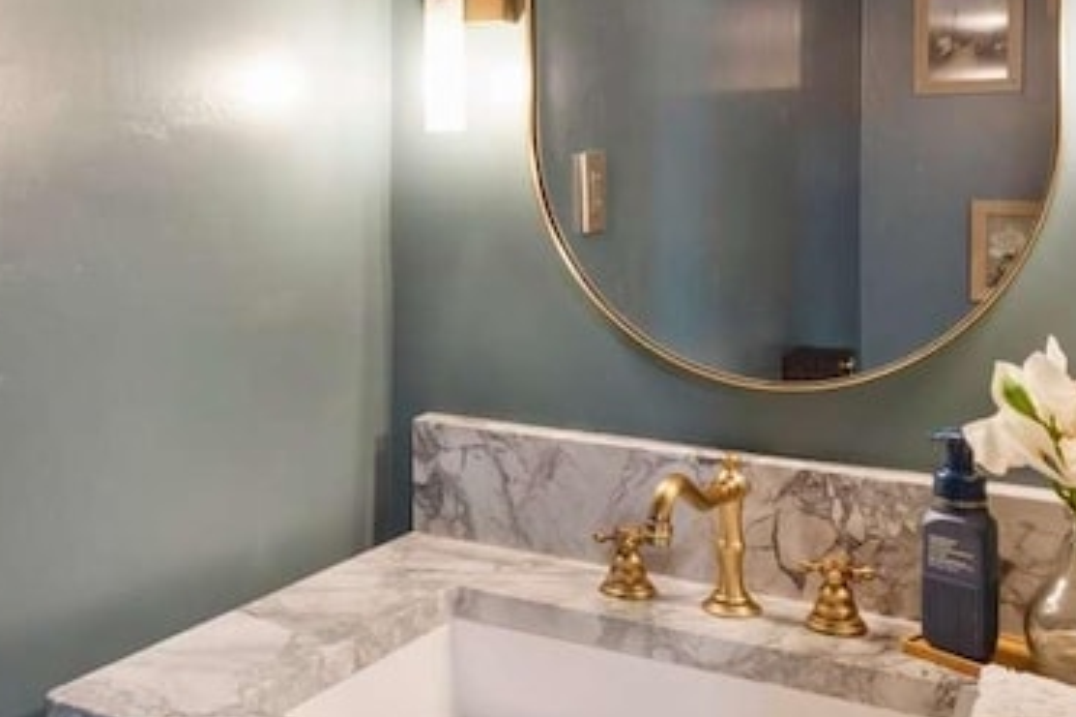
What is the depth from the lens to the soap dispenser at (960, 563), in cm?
108.1
